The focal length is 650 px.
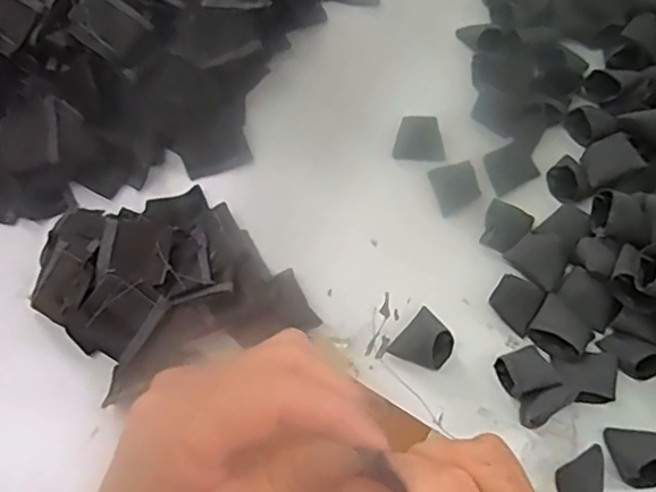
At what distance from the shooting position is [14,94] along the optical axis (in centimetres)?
50.9

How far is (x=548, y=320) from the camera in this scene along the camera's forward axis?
0.458m

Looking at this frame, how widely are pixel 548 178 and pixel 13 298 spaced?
42.7 centimetres

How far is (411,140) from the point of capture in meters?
0.537

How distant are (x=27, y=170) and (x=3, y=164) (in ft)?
0.089

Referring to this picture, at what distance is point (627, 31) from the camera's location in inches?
22.77

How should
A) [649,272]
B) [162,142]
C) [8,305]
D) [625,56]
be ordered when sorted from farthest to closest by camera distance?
[625,56], [162,142], [8,305], [649,272]

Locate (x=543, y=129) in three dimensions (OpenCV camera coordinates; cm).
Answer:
(18.0, -9.8, 54.1)

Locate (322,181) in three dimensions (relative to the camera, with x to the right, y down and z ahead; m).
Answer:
(-0.004, -0.053, 0.529)

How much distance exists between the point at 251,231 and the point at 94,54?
185 mm

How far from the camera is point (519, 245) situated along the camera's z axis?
0.490m

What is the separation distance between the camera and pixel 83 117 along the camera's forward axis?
50.7 cm

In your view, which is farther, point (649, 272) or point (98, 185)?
point (98, 185)

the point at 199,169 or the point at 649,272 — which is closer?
the point at 649,272

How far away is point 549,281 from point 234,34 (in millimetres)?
310

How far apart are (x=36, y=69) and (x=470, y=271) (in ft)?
1.223

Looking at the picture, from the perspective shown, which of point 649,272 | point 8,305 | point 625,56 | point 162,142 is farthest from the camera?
point 625,56

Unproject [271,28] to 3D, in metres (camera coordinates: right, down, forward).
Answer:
(-0.046, -0.180, 0.534)

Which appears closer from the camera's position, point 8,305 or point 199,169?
point 8,305

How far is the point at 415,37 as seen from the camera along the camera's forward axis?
60.7 cm

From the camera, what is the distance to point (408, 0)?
2.068ft

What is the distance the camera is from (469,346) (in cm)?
46.7

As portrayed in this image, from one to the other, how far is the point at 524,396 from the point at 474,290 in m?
0.088
